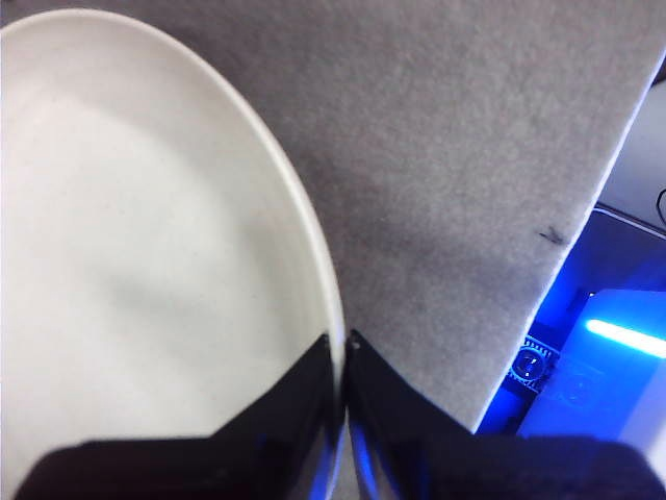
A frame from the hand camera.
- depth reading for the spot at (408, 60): 0.180m
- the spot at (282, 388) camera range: 0.096m
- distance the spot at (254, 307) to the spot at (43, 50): 0.118m
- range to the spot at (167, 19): 0.203m
